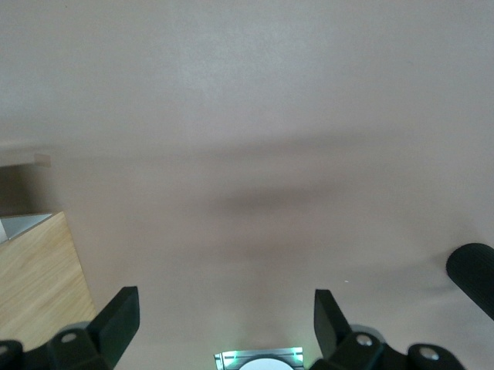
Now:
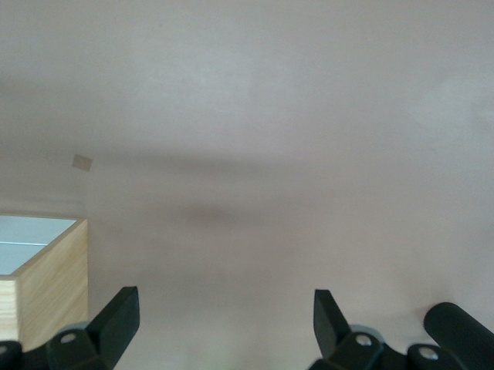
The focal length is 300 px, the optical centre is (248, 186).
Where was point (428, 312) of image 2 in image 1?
[450, 257]
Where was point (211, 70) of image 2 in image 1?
[127, 38]
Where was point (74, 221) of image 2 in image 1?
[47, 215]
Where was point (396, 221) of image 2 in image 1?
[381, 158]
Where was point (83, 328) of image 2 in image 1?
on the gripper
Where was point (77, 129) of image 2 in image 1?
[28, 130]
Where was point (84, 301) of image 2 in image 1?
[81, 285]
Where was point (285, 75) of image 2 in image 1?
[205, 21]
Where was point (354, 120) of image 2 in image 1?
[298, 51]
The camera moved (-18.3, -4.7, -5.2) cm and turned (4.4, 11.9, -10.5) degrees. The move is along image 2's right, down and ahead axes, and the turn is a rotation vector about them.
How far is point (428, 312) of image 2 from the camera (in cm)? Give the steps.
Match in image 1: (450, 257)
Lens distortion: small
With the camera's turn undone = (450, 257) rotated by (-4.4, -11.9, 10.5) degrees = (357, 301)
Disparity in x = 357 − 428 = -71 px
Pixels from centre = 357 − 248 = 109 px
Depth = (focal length × move right − pixels from centre × move ahead) / disparity = (300 × (-18.3) − 109 × (-5.2)) / (-71) = (-5490 − (-566.8)) / (-71) = -4923.2 / (-71) = 69.3 cm
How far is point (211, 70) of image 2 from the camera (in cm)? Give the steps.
Match in image 1: (127, 38)
Lens distortion: small
With the camera's turn undone = (127, 38) rotated by (-4.4, -11.9, 10.5) degrees = (84, 26)
Disparity in x = 84 − 211 = -127 px
Pixels from centre = 84 − 248 = -164 px
Depth = (focal length × move right − pixels from centre × move ahead) / disparity = (300 × (-18.3) − (-164) × (-5.2)) / (-127) = (-5490 − 852.8) / (-127) = -6342.8 / (-127) = 49.9 cm
